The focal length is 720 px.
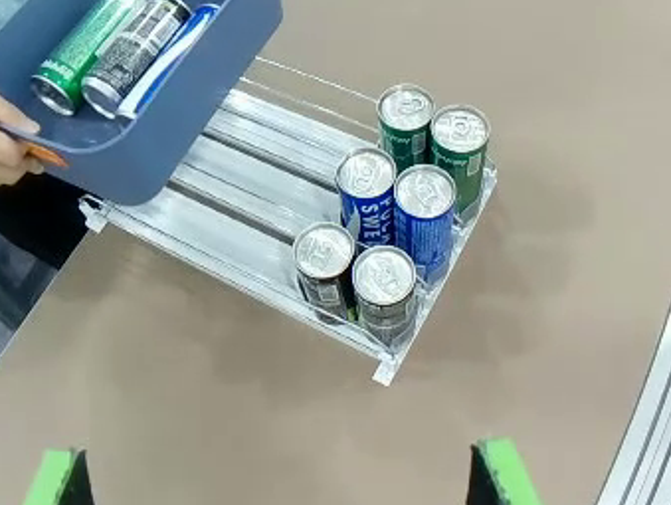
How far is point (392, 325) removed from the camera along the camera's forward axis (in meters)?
0.61

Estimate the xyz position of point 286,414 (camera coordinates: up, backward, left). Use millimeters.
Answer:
(-152, -655, 45)

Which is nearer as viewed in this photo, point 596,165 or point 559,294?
point 559,294

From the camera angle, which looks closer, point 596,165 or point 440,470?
point 440,470

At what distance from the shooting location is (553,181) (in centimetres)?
74.2

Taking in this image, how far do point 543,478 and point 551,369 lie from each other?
0.343 feet

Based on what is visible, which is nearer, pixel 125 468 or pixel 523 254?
pixel 125 468

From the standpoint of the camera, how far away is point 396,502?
61.1 centimetres

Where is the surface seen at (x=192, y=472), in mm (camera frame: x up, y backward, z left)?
(-207, -636, 131)

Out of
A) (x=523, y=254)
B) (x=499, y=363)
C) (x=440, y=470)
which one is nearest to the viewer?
(x=440, y=470)

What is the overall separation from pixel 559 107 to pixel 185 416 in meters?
0.53

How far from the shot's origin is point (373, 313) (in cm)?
59.2

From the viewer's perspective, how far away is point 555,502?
597 mm

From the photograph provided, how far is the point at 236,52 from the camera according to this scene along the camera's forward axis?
0.63 meters

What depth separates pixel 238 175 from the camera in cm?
77.3

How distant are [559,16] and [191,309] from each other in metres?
0.58

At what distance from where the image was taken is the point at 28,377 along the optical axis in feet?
2.26

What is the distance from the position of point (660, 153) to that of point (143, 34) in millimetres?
565

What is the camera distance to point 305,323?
2.274 ft

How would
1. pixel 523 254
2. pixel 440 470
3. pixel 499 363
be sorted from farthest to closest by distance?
pixel 523 254
pixel 499 363
pixel 440 470

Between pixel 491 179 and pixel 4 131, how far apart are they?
479 millimetres

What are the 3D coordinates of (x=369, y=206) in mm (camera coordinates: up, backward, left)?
(38, -600, -29)

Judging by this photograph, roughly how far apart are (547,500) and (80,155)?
0.50 meters
